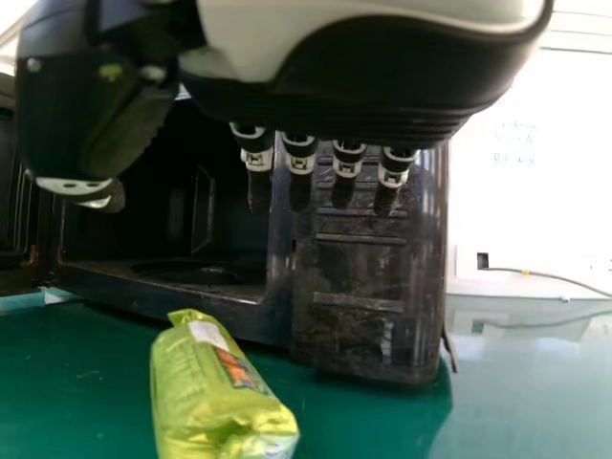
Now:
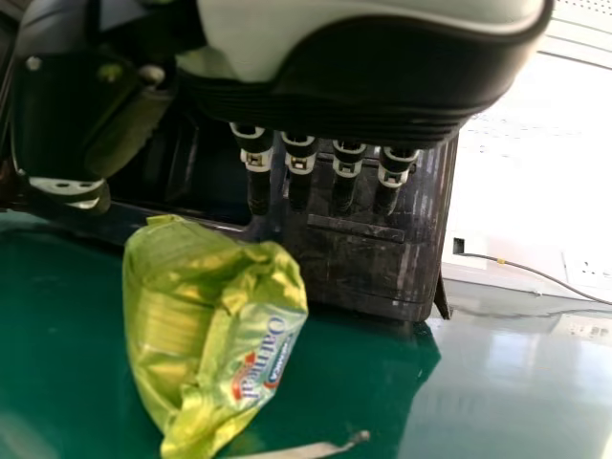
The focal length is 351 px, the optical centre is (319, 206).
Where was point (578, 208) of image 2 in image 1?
[598, 207]
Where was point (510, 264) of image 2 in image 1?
[534, 274]
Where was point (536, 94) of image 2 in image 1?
[543, 94]
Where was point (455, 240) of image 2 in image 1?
[479, 255]
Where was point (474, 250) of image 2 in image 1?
[498, 263]
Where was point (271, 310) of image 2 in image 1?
[267, 439]
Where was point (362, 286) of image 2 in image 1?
[370, 355]
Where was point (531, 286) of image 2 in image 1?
[558, 293]
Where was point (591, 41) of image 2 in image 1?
[591, 30]
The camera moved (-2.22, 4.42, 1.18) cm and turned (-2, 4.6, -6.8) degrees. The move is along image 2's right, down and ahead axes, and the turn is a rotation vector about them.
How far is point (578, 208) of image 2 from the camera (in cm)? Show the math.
Match in image 1: (598, 207)
Lens distortion: too large to triangulate
Depth by eye ≈ 66.9 cm
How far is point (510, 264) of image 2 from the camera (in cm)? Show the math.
Match in image 1: (534, 274)
Lens distortion: too large to triangulate
Depth by eye ≈ 66.4 cm
